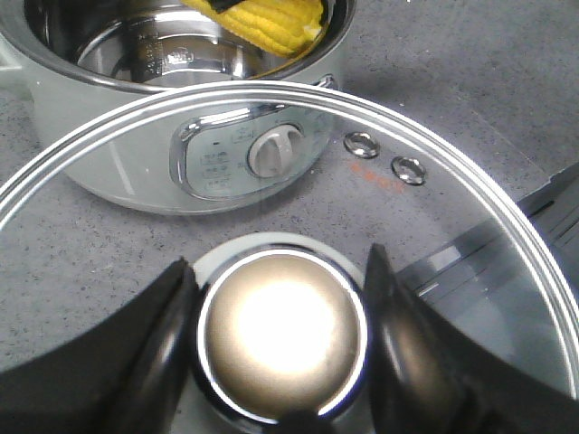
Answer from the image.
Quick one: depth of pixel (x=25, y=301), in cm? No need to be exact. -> Approximately 30cm
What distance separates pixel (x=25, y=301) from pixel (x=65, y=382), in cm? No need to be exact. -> Approximately 28cm
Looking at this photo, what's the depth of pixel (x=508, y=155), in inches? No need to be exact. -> Approximately 17in
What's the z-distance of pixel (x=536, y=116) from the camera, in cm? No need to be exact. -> Approximately 46cm
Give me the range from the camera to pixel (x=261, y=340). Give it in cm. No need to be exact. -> Approximately 10cm
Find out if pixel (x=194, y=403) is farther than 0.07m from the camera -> Yes
